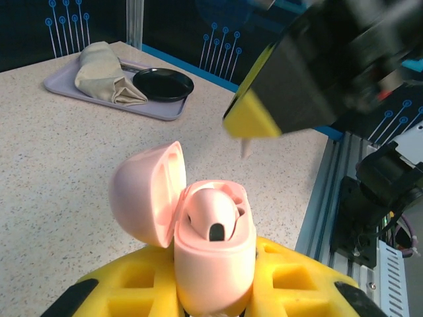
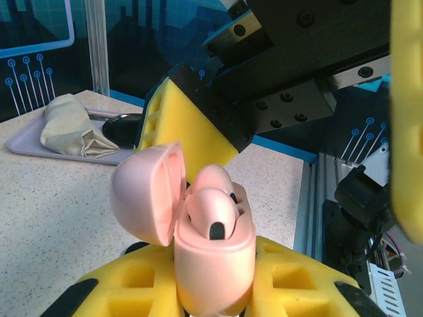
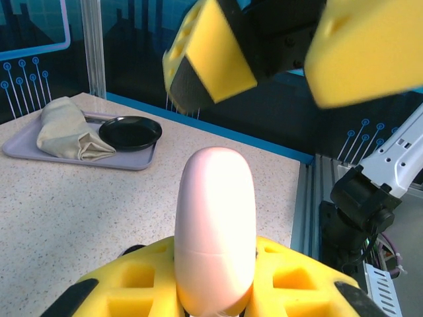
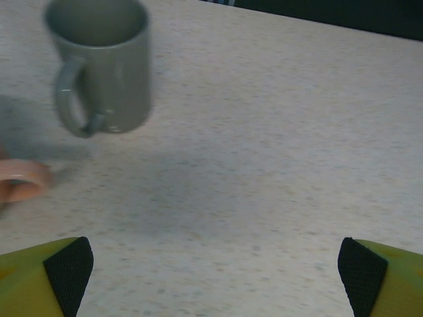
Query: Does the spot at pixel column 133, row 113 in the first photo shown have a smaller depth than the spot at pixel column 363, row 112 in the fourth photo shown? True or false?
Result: False
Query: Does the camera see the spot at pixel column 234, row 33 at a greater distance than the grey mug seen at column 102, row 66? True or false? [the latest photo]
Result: True
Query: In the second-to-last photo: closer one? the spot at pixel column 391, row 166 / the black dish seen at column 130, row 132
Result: The spot at pixel column 391, row 166
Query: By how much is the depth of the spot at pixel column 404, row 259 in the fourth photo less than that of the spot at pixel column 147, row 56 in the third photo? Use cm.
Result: 69.2 centimeters
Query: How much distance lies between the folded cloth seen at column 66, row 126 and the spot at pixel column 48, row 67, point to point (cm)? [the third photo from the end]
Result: Approximately 22.2 centimeters
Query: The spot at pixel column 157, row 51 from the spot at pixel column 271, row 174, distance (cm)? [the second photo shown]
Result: Approximately 48.5 centimeters
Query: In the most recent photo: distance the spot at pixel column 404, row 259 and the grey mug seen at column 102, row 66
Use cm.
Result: Approximately 21.1 centimeters
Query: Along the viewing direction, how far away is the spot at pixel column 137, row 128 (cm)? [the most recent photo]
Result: Approximately 29.1 centimeters
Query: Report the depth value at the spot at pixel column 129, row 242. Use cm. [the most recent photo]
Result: Approximately 23.1 centimeters
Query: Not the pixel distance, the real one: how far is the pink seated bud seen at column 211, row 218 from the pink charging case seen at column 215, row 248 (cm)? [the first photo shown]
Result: Approximately 0.6 centimeters
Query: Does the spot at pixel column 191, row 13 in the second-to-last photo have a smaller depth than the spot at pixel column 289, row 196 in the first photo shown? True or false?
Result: True
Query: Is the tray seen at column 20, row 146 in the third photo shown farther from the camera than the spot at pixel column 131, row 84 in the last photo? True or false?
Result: True
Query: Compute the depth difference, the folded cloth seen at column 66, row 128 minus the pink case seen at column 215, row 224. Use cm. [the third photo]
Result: Approximately 53.1 centimeters
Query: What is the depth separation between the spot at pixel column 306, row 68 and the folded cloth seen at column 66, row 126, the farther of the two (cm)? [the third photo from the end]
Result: Approximately 46.3 centimeters
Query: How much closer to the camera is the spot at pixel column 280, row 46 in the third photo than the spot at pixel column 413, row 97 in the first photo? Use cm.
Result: 43.8 centimeters
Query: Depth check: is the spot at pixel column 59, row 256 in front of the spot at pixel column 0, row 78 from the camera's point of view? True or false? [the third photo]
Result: True
